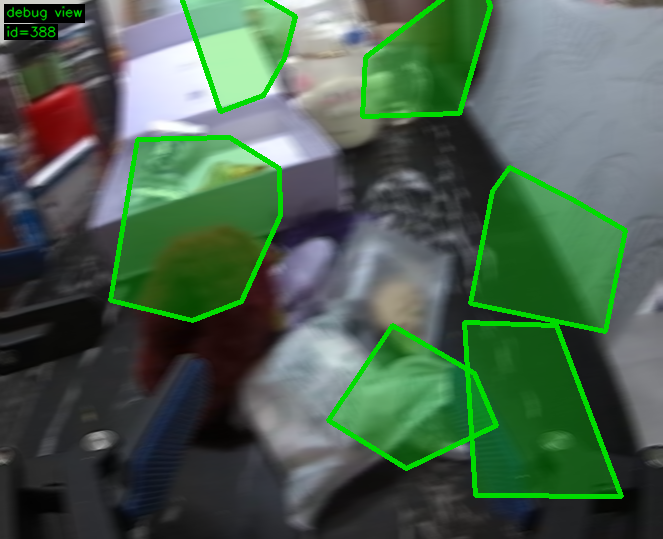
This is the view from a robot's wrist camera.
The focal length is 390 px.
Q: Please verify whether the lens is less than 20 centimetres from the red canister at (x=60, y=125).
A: No.
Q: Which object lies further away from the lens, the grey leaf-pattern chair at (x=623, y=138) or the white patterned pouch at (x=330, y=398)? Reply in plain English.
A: That would be the grey leaf-pattern chair.
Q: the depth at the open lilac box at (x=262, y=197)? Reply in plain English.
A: I'd say 32 centimetres.
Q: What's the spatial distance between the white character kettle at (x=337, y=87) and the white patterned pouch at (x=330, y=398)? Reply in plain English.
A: The distance is about 33 centimetres.
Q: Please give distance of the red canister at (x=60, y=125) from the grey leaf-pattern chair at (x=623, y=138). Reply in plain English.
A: Roughly 67 centimetres in a straight line.
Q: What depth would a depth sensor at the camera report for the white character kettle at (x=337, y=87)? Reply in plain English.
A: It's roughly 38 centimetres from the lens.
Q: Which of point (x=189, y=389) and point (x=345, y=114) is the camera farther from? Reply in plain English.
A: I think point (x=345, y=114).
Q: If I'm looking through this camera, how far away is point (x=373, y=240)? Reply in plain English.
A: Point (x=373, y=240) sits about 25 centimetres away.
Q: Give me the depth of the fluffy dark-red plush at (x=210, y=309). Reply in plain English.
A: Roughly 17 centimetres.
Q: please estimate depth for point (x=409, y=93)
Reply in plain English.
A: About 46 centimetres.
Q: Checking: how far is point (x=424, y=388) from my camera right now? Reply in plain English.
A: Approximately 17 centimetres.
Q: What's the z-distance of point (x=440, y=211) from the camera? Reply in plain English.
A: 34 centimetres or so.
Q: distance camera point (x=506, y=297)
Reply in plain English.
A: It's 26 centimetres away.
